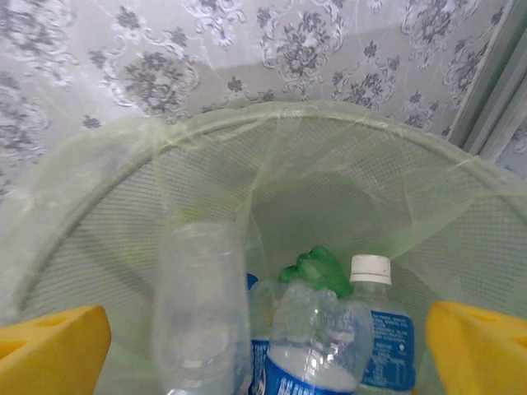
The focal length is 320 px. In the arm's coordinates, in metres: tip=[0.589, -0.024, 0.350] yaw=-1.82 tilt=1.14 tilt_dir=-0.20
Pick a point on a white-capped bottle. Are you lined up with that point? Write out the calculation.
White-capped bottle: at (375, 320)
Where the gripper would land if lowered straight down: (292, 383)
Gap right in the picture ≈ 0.056 m
Gap up in the picture ≈ 0.041 m
Picture right, in the arm's axes = (cos(yaw), sin(yaw)) = (cos(-1.82), sin(-1.82)) = (-0.247, -0.969)
Picture up, in the arm's axes = (-sin(yaw), cos(yaw)) = (0.969, -0.247)
Move = gap right · picture right + gap up · picture up = 0.056 · (-0.247, -0.969) + 0.041 · (0.969, -0.247) = (0.026, -0.064) m
Goal = tip + move = (0.589, -0.024) + (0.026, -0.064) = (0.615, -0.088) m
Distance to move = √(0.026² + (-0.064)²) = 0.069 m
Lined up (within 0.02 m)? 0.069 ≥ 0.02, so no
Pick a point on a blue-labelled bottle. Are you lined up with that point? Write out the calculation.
Blue-labelled bottle: at (318, 363)
Where the gripper would land if lowered straight down: (292, 383)
Gap right in the picture ≈ 0.014 m
Gap up in the picture ≈ 0.009 m
Picture right, in the arm's axes = (cos(yaw), sin(yaw)) = (cos(-1.82), sin(-1.82)) = (-0.247, -0.969)
Picture up, in the arm's axes = (-sin(yaw), cos(yaw)) = (0.969, -0.247)
Move = gap right · picture right + gap up · picture up = 0.014 · (-0.247, -0.969) + 0.009 · (0.969, -0.247) = (0.005, -0.016) m
Goal = tip + move = (0.589, -0.024) + (0.005, -0.016) = (0.594, -0.040) m
Distance to move = √(0.005² + (-0.016)²) = 0.017 m
Lined up (within 0.02 m)? 0.017 < 0.02, so yes
